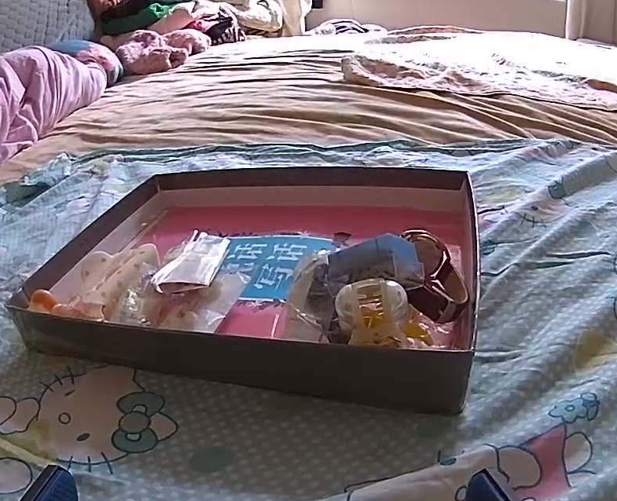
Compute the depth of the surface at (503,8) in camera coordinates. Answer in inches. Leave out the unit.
94.5
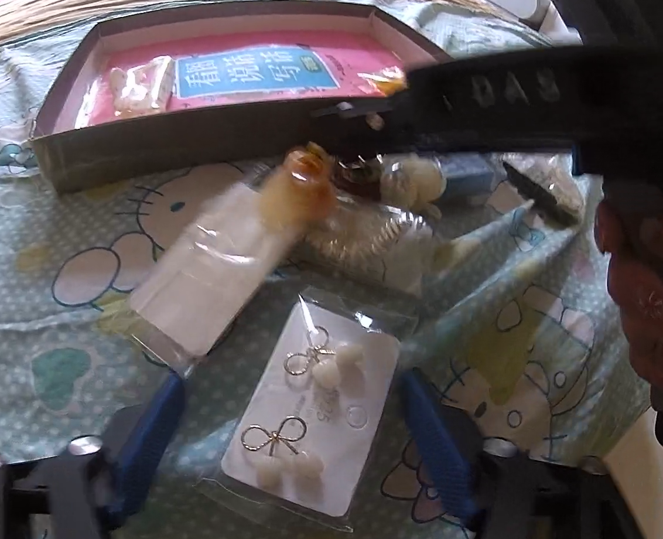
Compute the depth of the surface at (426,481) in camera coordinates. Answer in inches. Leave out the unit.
4.9
